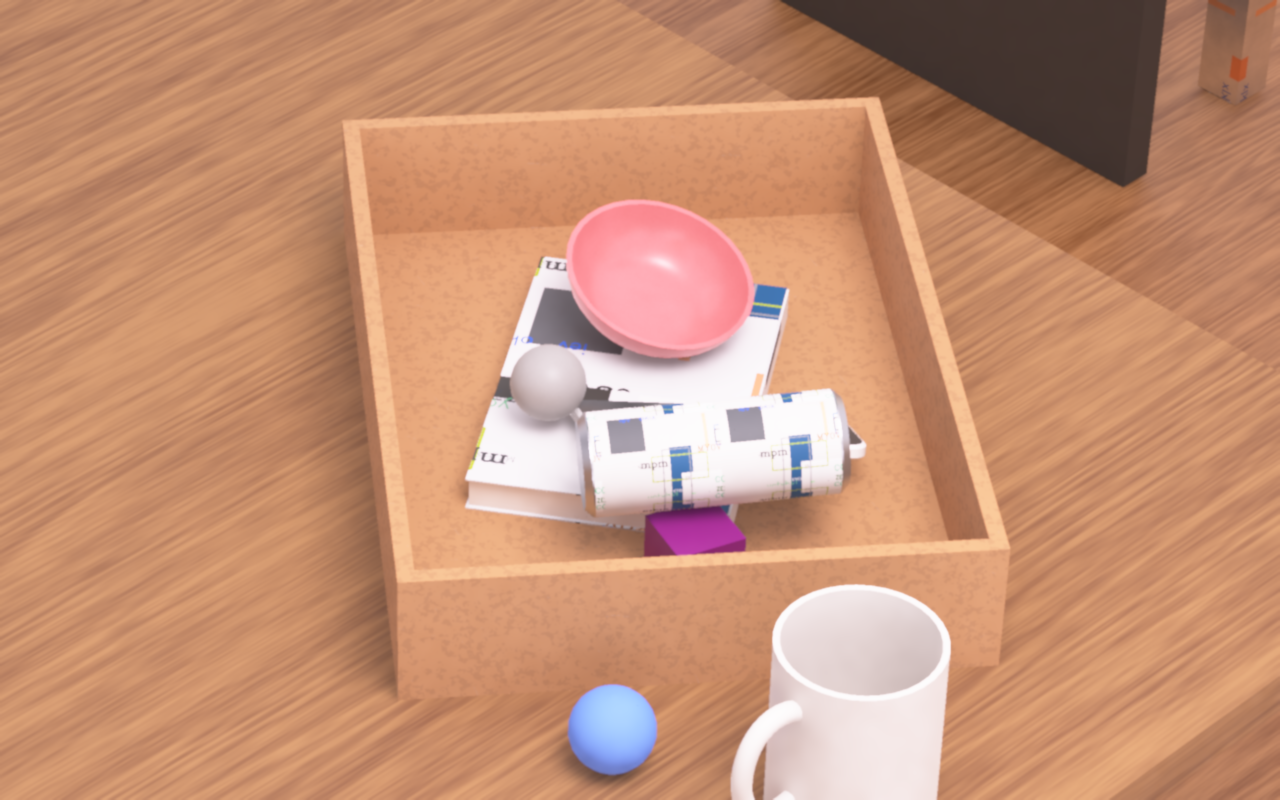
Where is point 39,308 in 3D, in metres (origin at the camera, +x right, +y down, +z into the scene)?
(-0.329, -0.050, 2.440)

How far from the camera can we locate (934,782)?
211.2 centimetres

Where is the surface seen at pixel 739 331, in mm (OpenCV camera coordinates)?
(54, -37, 2403)

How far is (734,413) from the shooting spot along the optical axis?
2.227m

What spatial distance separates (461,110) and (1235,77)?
1.368m

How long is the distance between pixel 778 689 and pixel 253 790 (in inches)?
10.30

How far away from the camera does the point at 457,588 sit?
2.152m

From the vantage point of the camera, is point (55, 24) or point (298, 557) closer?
point (298, 557)

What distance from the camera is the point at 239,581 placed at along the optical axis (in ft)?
7.413

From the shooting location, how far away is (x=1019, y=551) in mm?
2296

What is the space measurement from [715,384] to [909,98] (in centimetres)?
150.8

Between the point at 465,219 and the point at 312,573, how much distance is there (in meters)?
0.308

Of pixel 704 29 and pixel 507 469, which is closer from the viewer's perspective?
pixel 507 469

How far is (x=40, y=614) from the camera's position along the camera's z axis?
2.235m

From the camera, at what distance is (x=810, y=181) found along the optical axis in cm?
251.2

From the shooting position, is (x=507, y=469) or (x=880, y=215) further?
(x=880, y=215)

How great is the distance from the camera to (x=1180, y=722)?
2.193 meters
